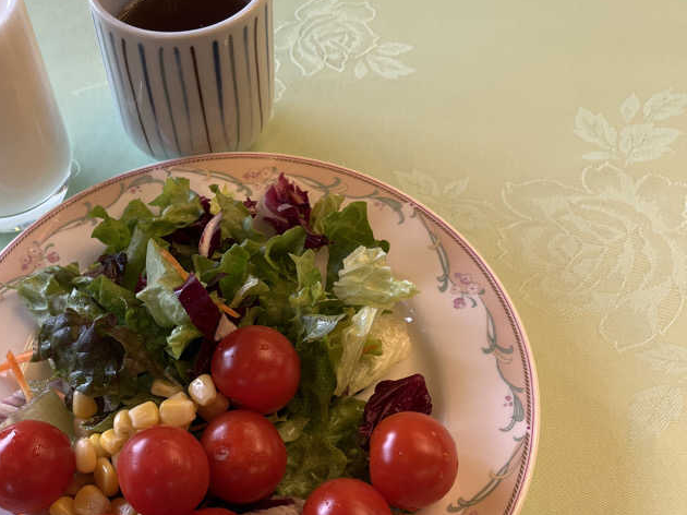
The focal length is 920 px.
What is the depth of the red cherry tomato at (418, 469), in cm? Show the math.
Opposite edges: (413, 412), (413, 513)
Actual size ≈ 3.2 cm
Size in the image = 513 − 412 = 101 px
Distance from the camera = focal length × actual size ÷ size in the image = 920 × 3.2 ÷ 101 = 29.1 cm
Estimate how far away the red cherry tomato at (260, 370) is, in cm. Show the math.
Opposite edges: (260, 326), (261, 415)
Actual size ≈ 3.0 cm
Size in the image = √((261 − 260)² + (415 − 326)²) = 89 px
Distance from the camera = focal length × actual size ÷ size in the image = 920 × 3.0 ÷ 89 = 31.0 cm
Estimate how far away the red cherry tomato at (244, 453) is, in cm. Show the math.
Opposite edges: (241, 410), (241, 507)
Actual size ≈ 3.2 cm
Size in the image = 507 − 410 = 97 px
Distance from the camera = focal length × actual size ÷ size in the image = 920 × 3.2 ÷ 97 = 30.4 cm
